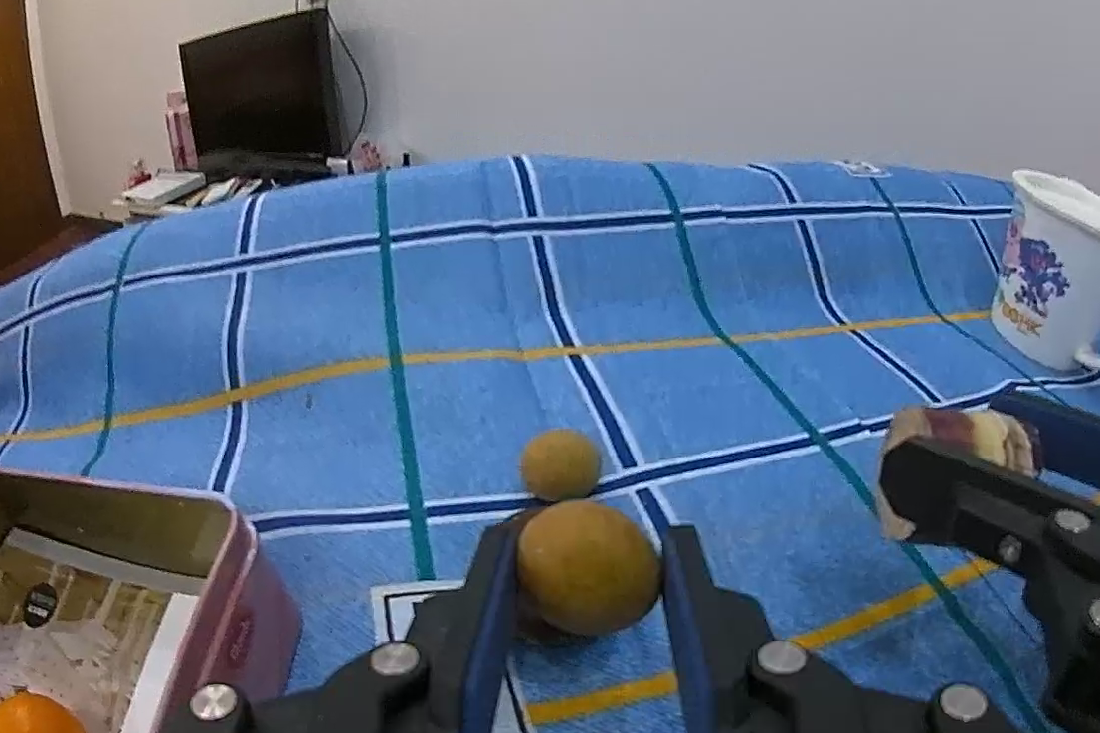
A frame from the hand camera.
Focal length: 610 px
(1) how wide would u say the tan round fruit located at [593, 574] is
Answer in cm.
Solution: Somewhere near 2.4 cm.
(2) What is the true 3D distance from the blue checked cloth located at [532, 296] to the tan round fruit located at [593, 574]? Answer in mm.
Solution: ~205 mm
